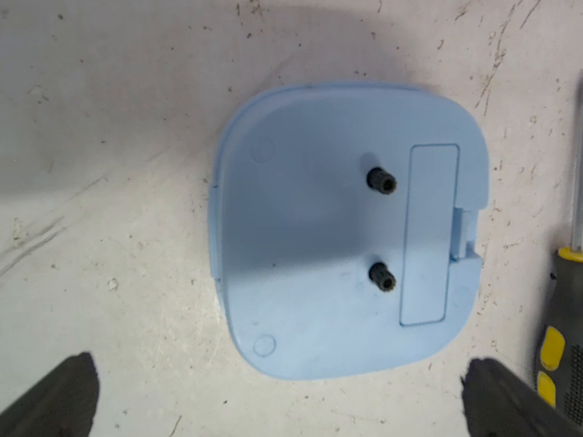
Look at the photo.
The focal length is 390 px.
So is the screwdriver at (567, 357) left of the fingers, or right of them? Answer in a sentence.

For alignment with the screwdriver at (567, 357), the direction of travel is right.

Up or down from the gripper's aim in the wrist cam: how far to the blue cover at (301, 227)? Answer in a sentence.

In the tool frame, the up-or-down offset from the tool line to the blue cover at (301, 227) is 0.019 m up.

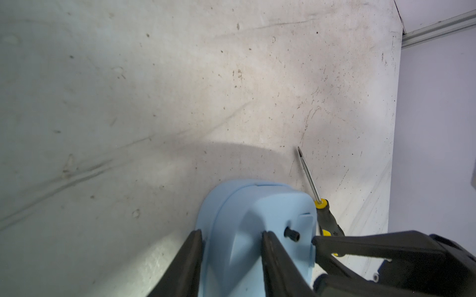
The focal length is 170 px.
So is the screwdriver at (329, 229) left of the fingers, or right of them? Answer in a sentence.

For alignment with the screwdriver at (329, 229), the direction of travel is right.

